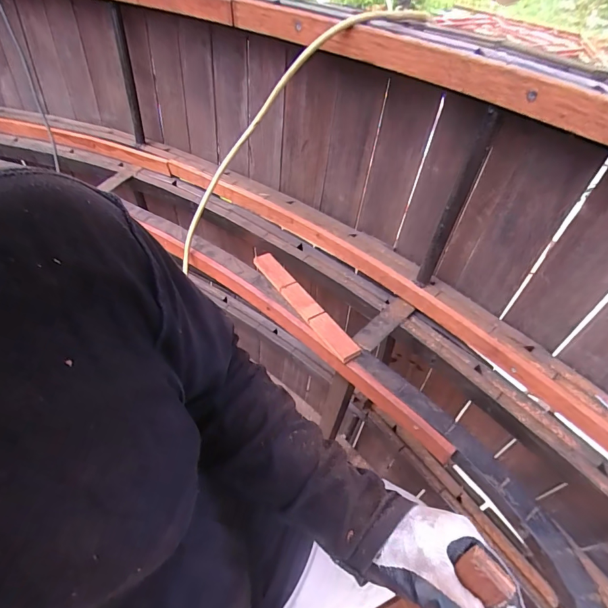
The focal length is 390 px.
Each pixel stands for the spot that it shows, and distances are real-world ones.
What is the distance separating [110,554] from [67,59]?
41.06 inches

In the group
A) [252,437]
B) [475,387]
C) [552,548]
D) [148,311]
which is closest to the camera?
[148,311]

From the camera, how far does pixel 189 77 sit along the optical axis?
29.37 inches

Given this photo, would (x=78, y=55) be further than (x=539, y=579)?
Yes

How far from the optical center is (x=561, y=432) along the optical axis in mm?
483

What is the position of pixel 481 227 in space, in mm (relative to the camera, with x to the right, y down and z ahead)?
(239, -103, 524)

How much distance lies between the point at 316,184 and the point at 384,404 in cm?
39.7

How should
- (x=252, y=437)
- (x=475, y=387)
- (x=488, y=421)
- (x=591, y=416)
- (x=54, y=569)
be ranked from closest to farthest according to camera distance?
(x=54, y=569)
(x=252, y=437)
(x=591, y=416)
(x=475, y=387)
(x=488, y=421)

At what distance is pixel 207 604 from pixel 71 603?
5.69 inches

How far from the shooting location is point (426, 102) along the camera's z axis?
18.84 inches

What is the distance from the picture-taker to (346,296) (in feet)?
2.146

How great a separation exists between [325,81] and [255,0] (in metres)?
0.141

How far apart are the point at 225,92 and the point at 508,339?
63.7 cm

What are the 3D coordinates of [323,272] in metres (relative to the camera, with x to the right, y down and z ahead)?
(0.033, -0.054, 0.670)

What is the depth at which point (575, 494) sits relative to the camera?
0.544 m

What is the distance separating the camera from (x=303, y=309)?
58.6 cm

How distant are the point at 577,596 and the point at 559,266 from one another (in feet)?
1.133

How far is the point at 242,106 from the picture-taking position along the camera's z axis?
0.709 metres

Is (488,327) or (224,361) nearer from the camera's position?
(224,361)

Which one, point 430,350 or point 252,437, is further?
point 430,350

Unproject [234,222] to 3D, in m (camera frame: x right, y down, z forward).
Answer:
(-0.136, -0.158, 0.755)

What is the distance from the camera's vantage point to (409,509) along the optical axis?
1.004 feet

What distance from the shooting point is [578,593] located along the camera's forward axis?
14.76 inches
